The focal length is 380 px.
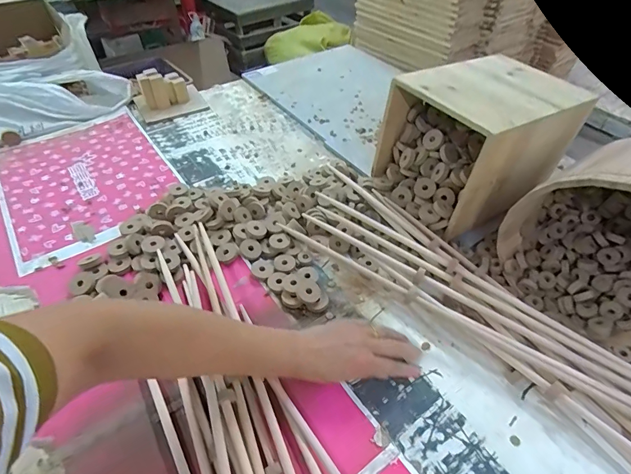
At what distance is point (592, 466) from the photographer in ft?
1.39

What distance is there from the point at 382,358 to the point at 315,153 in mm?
492

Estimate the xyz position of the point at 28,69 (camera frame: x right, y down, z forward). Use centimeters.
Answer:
(-68.4, -39.8, 89.6)

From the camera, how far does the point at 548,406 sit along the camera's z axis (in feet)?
1.54

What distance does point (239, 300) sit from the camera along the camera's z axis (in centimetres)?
56.2

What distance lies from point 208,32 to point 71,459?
224.4cm

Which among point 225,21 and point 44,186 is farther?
point 225,21

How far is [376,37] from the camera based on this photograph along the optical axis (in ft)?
3.70

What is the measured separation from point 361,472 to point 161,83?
2.873 feet

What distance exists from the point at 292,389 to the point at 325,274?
0.20 m

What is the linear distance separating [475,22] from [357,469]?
3.836 feet

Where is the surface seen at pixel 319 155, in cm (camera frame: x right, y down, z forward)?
(0.8, -17.6, 81.1)

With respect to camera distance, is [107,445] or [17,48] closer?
[107,445]

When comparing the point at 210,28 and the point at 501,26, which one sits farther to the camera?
the point at 210,28

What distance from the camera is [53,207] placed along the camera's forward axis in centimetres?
68.6

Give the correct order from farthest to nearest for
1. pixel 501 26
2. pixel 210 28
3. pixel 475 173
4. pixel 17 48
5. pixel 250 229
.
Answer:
pixel 210 28
pixel 501 26
pixel 17 48
pixel 250 229
pixel 475 173

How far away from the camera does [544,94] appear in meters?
0.58

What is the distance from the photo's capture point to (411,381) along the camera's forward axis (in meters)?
0.48

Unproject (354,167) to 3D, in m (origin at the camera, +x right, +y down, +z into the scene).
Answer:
(0.080, -0.141, 0.766)

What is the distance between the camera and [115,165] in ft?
2.52

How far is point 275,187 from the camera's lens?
714 mm

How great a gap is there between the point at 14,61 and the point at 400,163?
961 millimetres

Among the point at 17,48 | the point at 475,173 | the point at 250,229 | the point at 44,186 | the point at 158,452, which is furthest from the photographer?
the point at 17,48
